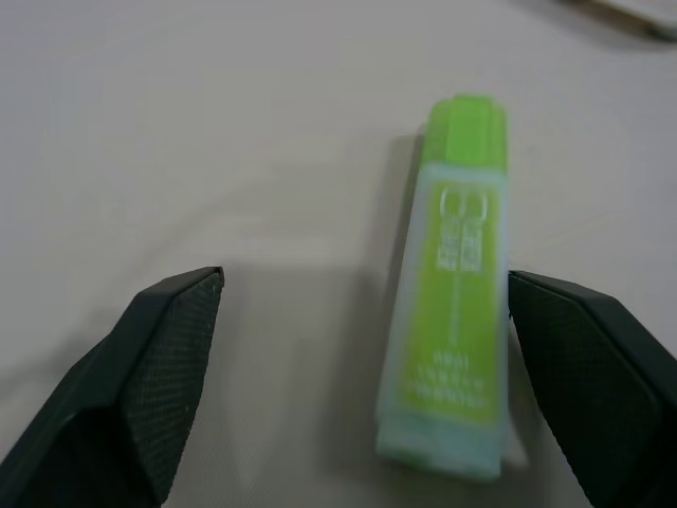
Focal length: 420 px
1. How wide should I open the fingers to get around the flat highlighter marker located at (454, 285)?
2.4 centimeters
